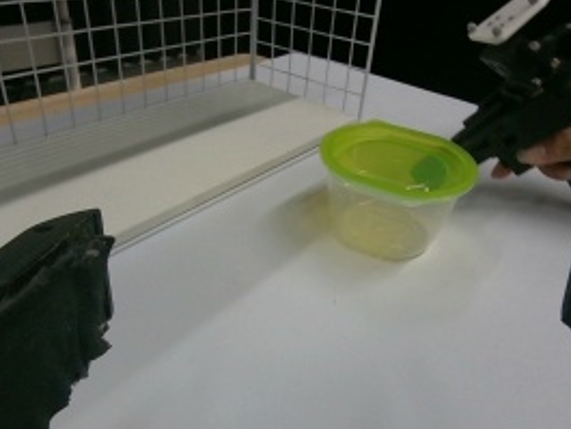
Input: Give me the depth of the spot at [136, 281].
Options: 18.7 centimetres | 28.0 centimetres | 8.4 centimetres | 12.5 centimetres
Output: 28.0 centimetres
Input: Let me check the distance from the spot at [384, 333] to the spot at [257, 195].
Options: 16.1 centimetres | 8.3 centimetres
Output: 16.1 centimetres
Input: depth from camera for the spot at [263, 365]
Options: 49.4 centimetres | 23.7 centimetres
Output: 23.7 centimetres
